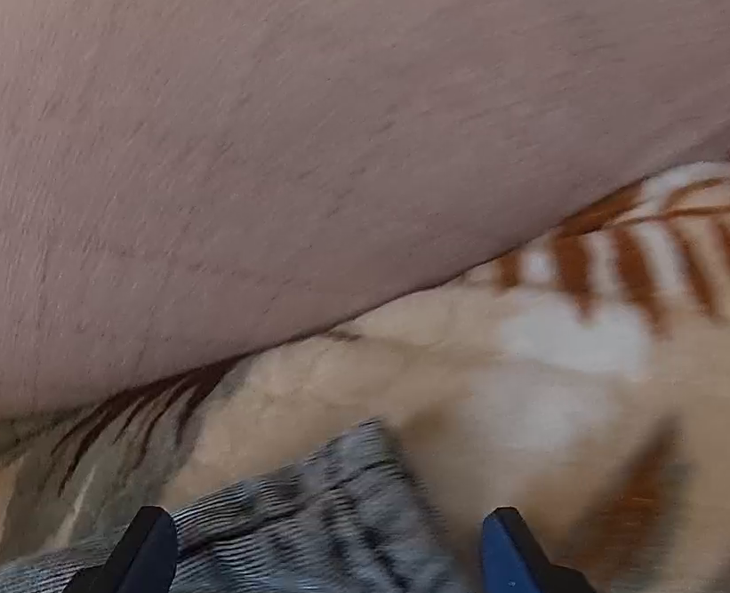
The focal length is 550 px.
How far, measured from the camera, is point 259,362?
162 millimetres

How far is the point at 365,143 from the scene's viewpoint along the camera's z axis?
13.5cm

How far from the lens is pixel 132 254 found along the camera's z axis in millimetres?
136

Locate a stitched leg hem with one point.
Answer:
(326,492)

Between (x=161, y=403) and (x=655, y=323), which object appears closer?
(x=655, y=323)

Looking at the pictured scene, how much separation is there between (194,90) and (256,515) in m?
0.101

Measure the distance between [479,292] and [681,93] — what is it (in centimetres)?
9.3

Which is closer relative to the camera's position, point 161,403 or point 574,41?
point 574,41

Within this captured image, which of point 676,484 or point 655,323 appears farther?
point 655,323

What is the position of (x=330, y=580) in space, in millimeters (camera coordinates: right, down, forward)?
(-7, 61, 106)

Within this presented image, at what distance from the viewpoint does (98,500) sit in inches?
5.77

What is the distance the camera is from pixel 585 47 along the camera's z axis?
0.131 meters

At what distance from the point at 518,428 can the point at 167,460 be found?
0.100 m

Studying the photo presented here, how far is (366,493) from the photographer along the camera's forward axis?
11.7 cm

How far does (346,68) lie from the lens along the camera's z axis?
0.125 metres

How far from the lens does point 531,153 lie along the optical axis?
0.477 feet

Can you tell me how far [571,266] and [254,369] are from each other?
9.8 centimetres

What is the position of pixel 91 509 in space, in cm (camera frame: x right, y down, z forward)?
(-8.5, 6.4, 14.5)
